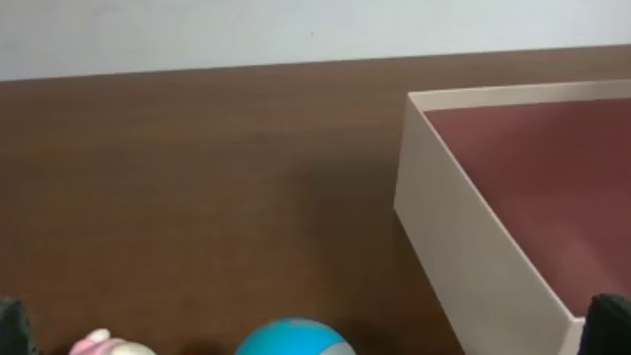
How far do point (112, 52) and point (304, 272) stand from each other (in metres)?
0.357

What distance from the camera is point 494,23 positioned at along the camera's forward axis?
659 millimetres

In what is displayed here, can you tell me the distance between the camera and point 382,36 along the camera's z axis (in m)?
0.638

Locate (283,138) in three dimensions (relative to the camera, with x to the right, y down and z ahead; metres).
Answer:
(-0.027, -0.034, 0.496)

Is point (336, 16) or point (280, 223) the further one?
point (336, 16)

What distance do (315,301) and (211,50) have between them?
1.163 ft

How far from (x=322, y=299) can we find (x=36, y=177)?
0.246 m

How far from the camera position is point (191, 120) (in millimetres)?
515

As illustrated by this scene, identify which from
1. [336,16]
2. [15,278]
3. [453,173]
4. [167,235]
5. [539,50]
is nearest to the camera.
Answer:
[453,173]

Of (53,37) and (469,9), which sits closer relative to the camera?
(53,37)

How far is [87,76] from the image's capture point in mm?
587

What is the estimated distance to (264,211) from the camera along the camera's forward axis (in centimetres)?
41.2

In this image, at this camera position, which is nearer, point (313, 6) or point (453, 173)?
point (453, 173)

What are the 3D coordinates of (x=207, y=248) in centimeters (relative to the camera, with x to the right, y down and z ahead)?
(-6.9, 4.5, 37.6)

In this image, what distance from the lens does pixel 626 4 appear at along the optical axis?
682 mm

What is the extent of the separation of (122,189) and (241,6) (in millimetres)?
255

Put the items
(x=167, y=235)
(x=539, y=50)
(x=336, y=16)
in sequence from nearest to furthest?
(x=167, y=235)
(x=336, y=16)
(x=539, y=50)

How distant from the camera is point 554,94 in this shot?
385mm

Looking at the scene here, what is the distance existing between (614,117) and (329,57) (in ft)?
1.088

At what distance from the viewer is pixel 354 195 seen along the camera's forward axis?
16.91 inches

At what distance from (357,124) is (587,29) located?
36.6 centimetres

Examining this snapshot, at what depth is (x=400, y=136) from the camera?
1.656ft

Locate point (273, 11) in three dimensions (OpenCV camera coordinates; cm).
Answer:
(-4.5, -17.6, 59.6)
